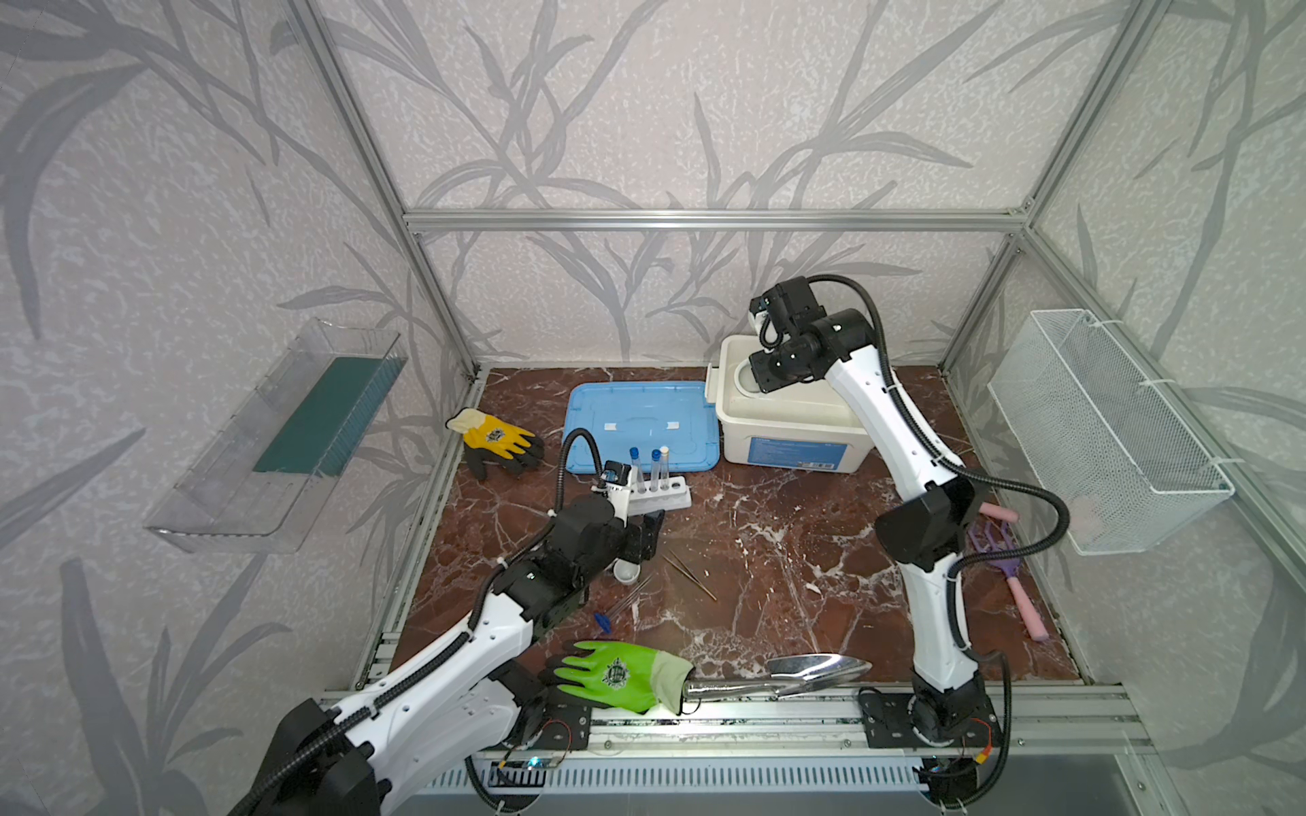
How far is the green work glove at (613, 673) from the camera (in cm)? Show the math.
Physical span ≈ 22.9 cm
Opposite edges: (544, 658), (682, 688)
Apparent span = √((682 − 544)² + (688 − 658)²) = 141 px
Focal length ≈ 500 px
Distance = focal length × physical span ÷ apparent span = 500 × 22.9 ÷ 141 = 81.2 cm
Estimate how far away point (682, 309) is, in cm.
117.4
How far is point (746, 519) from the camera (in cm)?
98.2
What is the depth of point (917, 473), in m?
0.55
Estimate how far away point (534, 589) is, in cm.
57.8
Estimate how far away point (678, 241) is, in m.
1.04
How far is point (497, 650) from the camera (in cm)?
52.4
